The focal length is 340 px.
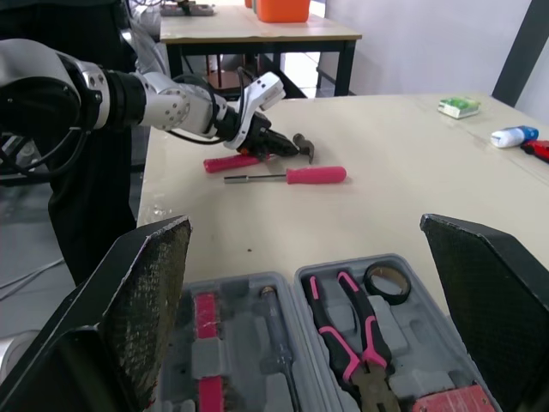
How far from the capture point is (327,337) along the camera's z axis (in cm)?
27.1

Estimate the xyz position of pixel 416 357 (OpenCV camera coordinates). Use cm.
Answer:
(11.8, 12.4, 27.3)

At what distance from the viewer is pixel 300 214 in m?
0.432

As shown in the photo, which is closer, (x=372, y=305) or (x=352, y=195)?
(x=372, y=305)

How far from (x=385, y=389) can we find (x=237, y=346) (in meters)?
0.118

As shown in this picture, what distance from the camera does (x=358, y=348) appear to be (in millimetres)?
271

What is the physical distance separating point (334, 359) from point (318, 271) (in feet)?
0.294

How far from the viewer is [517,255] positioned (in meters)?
0.069

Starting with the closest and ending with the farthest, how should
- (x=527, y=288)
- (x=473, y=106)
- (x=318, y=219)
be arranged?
(x=527, y=288) < (x=318, y=219) < (x=473, y=106)

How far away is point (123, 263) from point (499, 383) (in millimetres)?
80

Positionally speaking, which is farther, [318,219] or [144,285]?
[318,219]

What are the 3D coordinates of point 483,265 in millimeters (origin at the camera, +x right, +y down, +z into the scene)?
(46, 13, 73)

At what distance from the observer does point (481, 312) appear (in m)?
0.073

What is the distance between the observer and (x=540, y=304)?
0.191ft

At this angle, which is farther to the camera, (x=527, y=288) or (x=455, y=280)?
(x=455, y=280)

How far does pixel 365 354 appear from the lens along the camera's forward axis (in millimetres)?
259

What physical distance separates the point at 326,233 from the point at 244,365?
0.190 m

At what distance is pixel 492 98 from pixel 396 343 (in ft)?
2.704

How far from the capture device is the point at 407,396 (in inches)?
9.52

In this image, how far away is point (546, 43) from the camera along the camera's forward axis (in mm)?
758

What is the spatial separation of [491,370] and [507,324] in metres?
0.012

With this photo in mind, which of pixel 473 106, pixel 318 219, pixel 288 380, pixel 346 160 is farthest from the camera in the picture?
pixel 473 106

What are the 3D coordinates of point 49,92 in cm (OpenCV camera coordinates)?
(-18.7, -9.5, 27.5)
